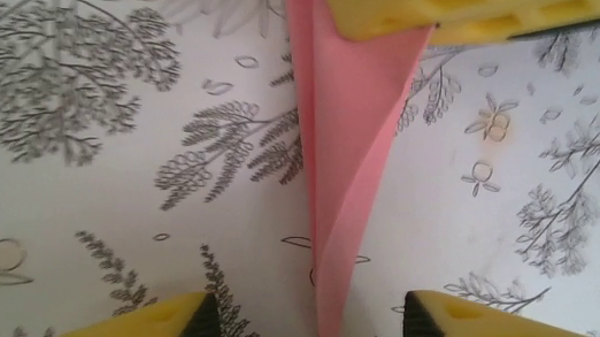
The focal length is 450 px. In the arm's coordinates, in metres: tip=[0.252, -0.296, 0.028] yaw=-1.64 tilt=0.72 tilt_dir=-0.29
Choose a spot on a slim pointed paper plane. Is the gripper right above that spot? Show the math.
Slim pointed paper plane: pixel (339, 135)
Going straight down, the gripper lands at: (299, 304)
Offset right in the image ≈ 0.005 m
Offset up in the image ≈ 0.036 m
Image right, in the arm's axes = (cos(yaw), sin(yaw)) = (cos(-1.64), sin(-1.64)) = (-0.069, -0.998)
Image up, in the arm's axes = (-sin(yaw), cos(yaw)) = (0.998, -0.069)
Move = offset right × image right + offset up × image up = 0.005 × (-0.069, -0.998) + 0.036 × (0.998, -0.069) = (0.036, -0.007) m
Goal = tip + move = (0.252, -0.296) + (0.036, -0.007) = (0.288, -0.303) m
Distance to move = √(0.036² + (-0.007)²) = 0.037 m
Lined up (within 0.02 m)? 0.037 ≥ 0.02, so no
